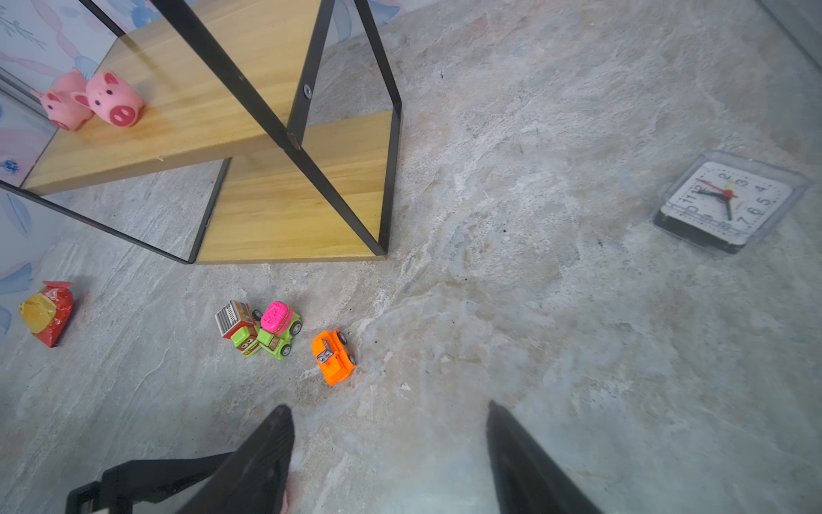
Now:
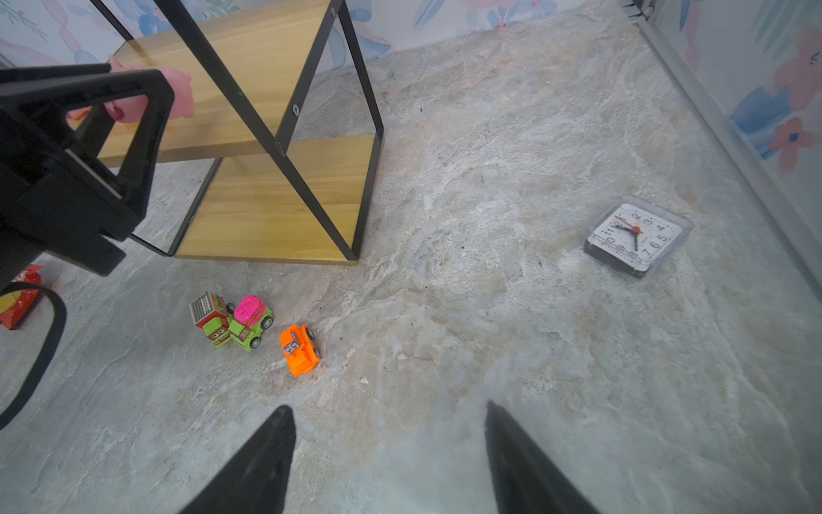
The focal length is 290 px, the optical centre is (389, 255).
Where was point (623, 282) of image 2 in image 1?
[709, 258]
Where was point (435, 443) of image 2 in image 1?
hidden
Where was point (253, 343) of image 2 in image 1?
[284, 351]
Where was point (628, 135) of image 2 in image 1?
[703, 75]
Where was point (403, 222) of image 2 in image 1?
[433, 207]
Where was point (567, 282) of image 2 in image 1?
[637, 263]
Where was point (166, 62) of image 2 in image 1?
[160, 54]
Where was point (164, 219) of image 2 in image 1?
[181, 225]
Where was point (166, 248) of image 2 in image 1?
[186, 255]
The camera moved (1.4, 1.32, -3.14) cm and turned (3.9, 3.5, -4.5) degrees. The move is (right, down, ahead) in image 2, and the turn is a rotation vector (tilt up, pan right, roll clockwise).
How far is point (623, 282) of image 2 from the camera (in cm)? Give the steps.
In image 1: (709, 258)
Lens distortion: small
With the camera's turn undone = (709, 258) rotated by (-3.9, -3.5, 4.5) degrees = (672, 300)
Shift in x = 672 - 623 = 49 px
Pixels from centre = 672 - 389 = 283 px
Depth = (focal length · move right - pixels from centre · move ahead) / shift = (290 · 1.4 - 283 · (-3.14)) / 49 = (406 - (-888.62)) / 49 = 1294.62 / 49 = 26.4 cm
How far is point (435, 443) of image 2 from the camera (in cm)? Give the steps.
In image 1: hidden, so can't triangulate
Estimated depth ≈ 24.5 cm
